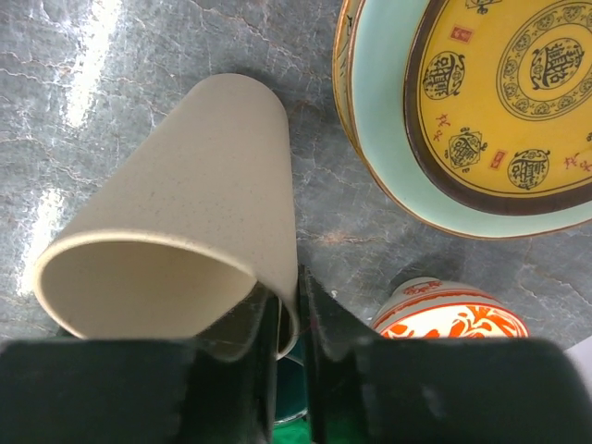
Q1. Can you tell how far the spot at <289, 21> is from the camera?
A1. 18.6 cm

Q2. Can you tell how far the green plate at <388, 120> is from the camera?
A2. 18.3 cm

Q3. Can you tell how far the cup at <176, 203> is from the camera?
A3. 10.6 cm

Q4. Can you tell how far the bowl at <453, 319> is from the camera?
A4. 22.6 cm

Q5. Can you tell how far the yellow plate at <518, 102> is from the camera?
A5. 18.4 cm

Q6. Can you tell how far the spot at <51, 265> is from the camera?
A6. 11.0 cm

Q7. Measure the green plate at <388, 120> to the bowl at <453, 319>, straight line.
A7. 13.1 cm

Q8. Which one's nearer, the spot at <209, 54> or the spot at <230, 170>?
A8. The spot at <230, 170>

